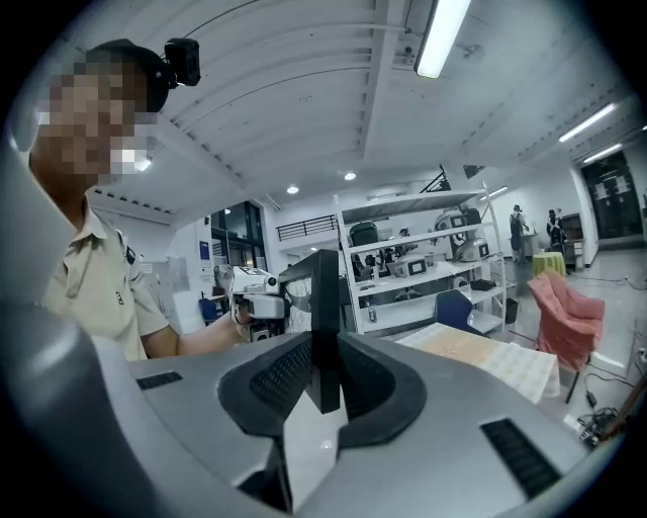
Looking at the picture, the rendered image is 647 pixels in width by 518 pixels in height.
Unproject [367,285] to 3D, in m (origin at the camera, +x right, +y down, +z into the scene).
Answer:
(0.441, 0.303, 1.571)

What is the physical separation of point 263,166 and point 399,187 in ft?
23.087

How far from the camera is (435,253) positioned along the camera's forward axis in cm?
396.2

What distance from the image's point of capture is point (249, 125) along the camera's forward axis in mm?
1229

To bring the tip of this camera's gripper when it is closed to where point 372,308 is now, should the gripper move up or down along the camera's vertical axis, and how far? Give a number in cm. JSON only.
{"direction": "down", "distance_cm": 46.3}

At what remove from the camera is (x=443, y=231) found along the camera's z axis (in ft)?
4.462

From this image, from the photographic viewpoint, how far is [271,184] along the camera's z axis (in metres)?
2.113

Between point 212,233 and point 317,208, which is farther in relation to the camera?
point 317,208

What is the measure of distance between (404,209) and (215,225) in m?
5.213

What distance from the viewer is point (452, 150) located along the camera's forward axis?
72.41 inches

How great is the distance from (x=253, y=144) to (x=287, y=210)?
21.105 feet

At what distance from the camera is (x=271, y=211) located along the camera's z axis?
24.896ft

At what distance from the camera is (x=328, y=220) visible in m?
7.535

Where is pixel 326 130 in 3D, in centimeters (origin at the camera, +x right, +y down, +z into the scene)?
(0.2, -153.9, 153.1)

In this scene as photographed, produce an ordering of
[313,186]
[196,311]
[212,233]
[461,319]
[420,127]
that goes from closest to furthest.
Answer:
1. [461,319]
2. [420,127]
3. [196,311]
4. [212,233]
5. [313,186]

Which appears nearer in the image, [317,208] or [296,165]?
[296,165]

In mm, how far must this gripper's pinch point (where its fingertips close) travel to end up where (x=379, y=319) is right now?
1702

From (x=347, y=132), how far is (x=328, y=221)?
233.90 inches

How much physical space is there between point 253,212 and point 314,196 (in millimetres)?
3154

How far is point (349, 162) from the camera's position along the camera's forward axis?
2008 mm

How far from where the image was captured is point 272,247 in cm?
719.3

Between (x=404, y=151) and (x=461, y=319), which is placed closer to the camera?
(x=461, y=319)

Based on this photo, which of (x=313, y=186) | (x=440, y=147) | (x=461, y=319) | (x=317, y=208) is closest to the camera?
(x=461, y=319)

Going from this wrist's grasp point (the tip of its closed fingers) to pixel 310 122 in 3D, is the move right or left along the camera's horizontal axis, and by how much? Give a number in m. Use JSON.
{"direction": "left", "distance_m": 0.162}

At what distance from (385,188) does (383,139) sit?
590.6 cm

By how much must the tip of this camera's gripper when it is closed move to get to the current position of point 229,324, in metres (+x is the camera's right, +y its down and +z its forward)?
(-0.209, 0.098, 0.188)

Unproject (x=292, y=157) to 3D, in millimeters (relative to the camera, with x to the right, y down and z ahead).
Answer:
(-472, -1423, 1920)
